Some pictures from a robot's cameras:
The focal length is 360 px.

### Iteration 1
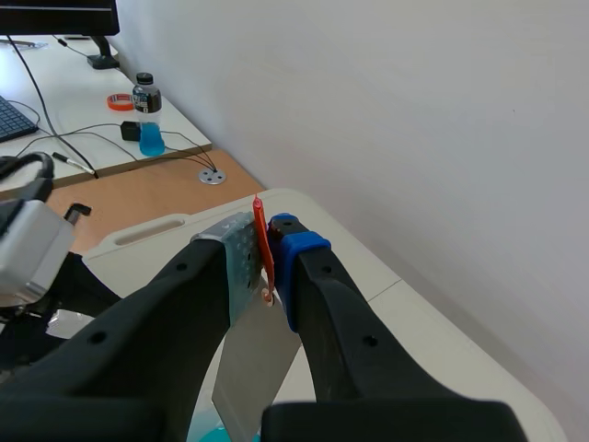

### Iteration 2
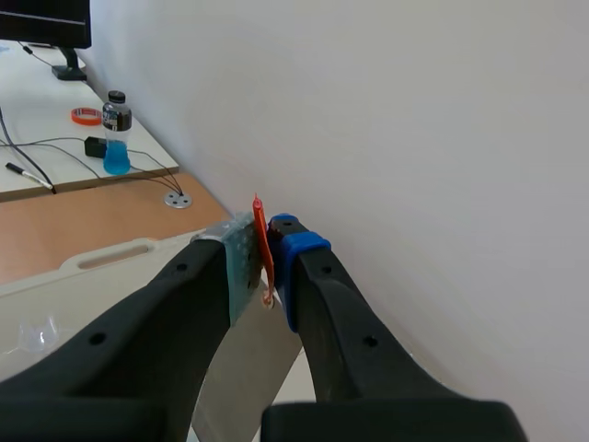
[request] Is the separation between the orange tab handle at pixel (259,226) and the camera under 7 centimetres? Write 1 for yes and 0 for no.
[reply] 0
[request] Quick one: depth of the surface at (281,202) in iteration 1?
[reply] I'd say 62.6 centimetres.
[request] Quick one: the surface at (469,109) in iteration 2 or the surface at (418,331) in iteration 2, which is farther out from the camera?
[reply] The surface at (418,331) in iteration 2, I'd say.
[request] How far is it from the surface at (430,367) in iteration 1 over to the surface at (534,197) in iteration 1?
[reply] About 27.4 centimetres apart.
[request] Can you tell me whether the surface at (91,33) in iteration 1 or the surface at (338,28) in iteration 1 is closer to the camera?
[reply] Going with the surface at (338,28) in iteration 1.
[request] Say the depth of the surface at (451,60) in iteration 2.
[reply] It's roughly 51.9 centimetres from the lens.
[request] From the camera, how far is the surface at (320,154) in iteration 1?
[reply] I'd estimate 79.5 centimetres.
